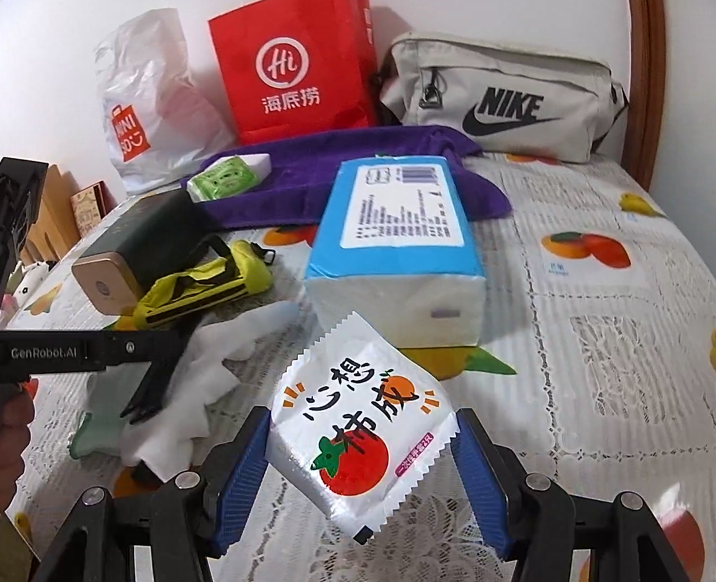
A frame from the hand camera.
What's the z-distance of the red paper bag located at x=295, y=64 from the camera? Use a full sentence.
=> The camera sees the red paper bag located at x=295, y=64 at a depth of 16.6 in.
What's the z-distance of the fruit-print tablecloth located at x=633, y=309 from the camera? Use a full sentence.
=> The camera sees the fruit-print tablecloth located at x=633, y=309 at a depth of 7.4 in.
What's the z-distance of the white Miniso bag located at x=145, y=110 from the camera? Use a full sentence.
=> The camera sees the white Miniso bag located at x=145, y=110 at a depth of 16.2 in.
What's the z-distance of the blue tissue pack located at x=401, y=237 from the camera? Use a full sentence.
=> The camera sees the blue tissue pack located at x=401, y=237 at a depth of 6.9 in.
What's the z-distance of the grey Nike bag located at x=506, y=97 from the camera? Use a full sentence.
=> The camera sees the grey Nike bag located at x=506, y=97 at a depth of 14.9 in.
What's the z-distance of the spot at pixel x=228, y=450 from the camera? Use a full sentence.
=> The camera sees the spot at pixel x=228, y=450 at a depth of 3.3 in.
